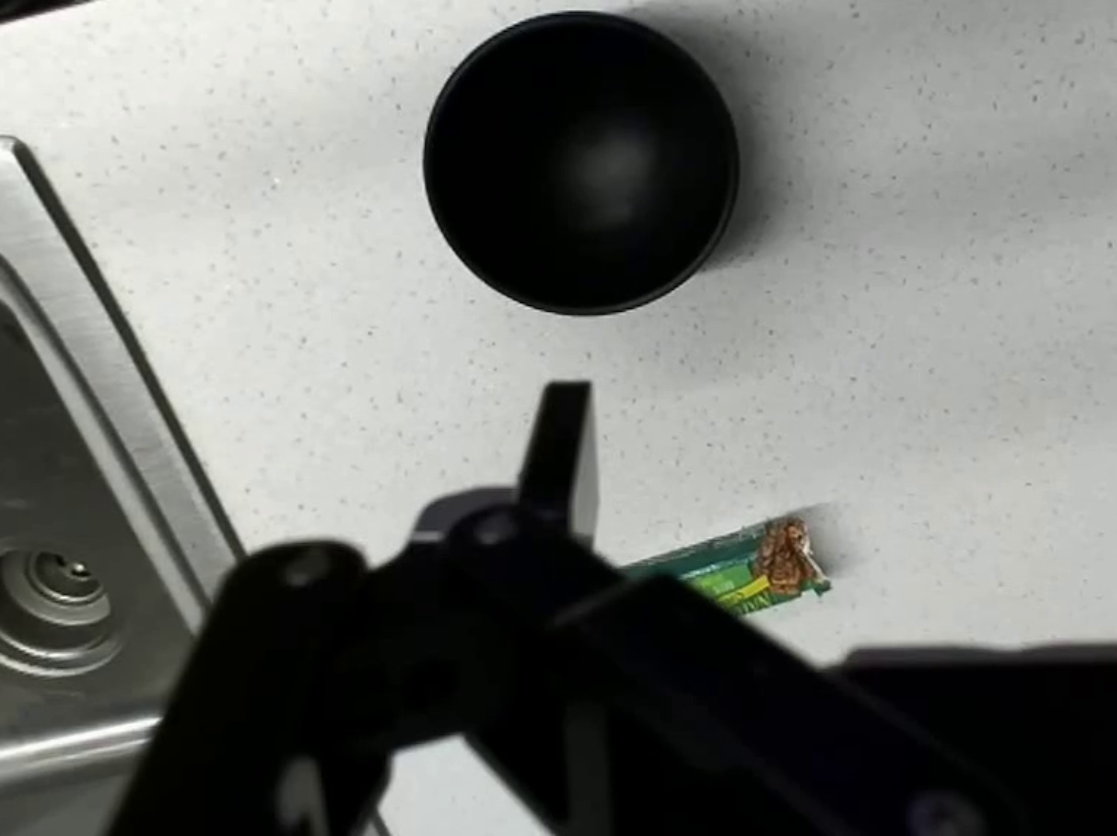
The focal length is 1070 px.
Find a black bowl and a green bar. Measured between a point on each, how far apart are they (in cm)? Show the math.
Black bowl: at (581, 162), depth ~ 46.9 cm
Green bar: at (738, 569), depth ~ 55.8 cm
Gap across the image ~ 21.3 cm
Depth gap = 55.8 - 46.9 = 8.9 cm
Straight-line distance = sqrt(gap across the image**2 + depth gap**2) = sqrt(21.3**2 + 8.9**2) = 23.1 cm
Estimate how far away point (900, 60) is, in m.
0.461
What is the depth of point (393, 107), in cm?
46.0
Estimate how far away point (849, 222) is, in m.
0.492
